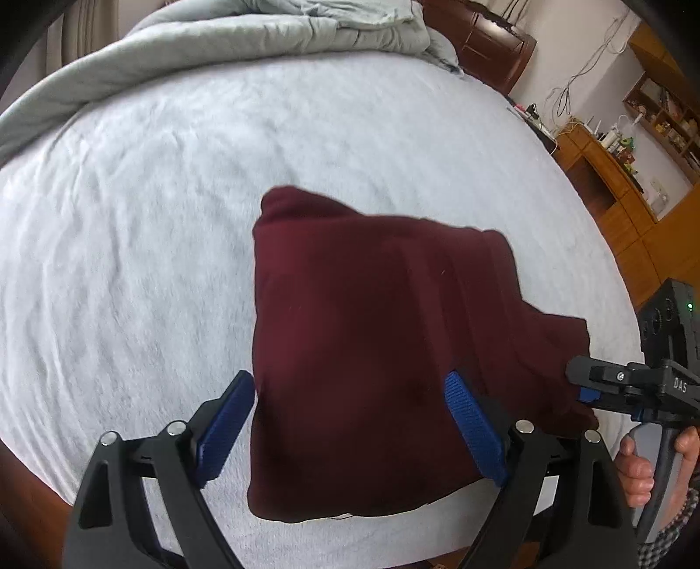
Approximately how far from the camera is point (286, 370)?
0.13 m

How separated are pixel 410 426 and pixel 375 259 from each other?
97mm

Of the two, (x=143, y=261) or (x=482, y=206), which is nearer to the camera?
(x=143, y=261)

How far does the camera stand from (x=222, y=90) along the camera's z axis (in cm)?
31.9

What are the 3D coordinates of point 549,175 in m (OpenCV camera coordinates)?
(0.655, -0.402, 0.638)

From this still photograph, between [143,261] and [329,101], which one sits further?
[329,101]

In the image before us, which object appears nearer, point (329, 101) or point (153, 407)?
point (153, 407)

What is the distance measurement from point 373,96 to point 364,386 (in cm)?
58.7

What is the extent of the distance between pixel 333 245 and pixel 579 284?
472 millimetres

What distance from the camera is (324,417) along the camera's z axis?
0.397 ft

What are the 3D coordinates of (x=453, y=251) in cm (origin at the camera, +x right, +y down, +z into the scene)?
(7.4, -3.3, 18.1)

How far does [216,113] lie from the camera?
11.03 inches

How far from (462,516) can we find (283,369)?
0.19 meters

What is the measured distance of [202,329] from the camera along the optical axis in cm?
15.3

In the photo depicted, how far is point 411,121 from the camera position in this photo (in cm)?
44.7

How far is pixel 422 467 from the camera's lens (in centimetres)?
12.0

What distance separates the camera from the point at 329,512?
0.11 metres

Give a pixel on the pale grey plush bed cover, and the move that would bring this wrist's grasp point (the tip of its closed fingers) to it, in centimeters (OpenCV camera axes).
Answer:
(153, 197), offset (-17.6, -12.6, 5.4)
